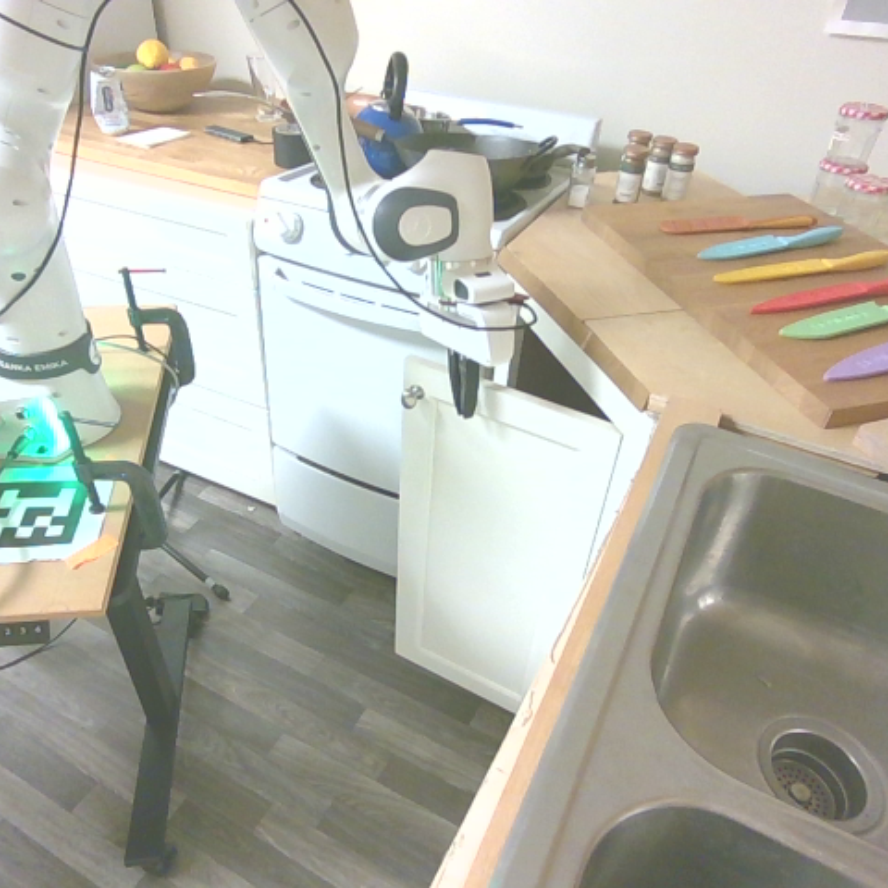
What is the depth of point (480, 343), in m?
0.921
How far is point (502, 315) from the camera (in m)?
0.898
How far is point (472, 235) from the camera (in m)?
0.904
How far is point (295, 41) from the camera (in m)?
0.721
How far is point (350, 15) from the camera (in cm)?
72.5
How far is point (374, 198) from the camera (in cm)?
85.8
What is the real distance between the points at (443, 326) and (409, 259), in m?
0.153
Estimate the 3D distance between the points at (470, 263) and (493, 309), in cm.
6.9
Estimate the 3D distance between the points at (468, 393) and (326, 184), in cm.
33.2
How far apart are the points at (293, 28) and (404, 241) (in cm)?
24.2
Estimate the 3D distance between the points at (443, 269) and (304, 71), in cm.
28.2
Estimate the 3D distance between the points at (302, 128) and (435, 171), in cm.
16.5
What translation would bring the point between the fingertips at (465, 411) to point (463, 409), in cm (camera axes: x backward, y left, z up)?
1.3, 0.4, 0.2
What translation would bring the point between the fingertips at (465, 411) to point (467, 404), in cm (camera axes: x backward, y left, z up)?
1.5, -0.1, 1.0
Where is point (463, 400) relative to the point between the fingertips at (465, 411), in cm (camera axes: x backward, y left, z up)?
2.2, 0.4, 1.5
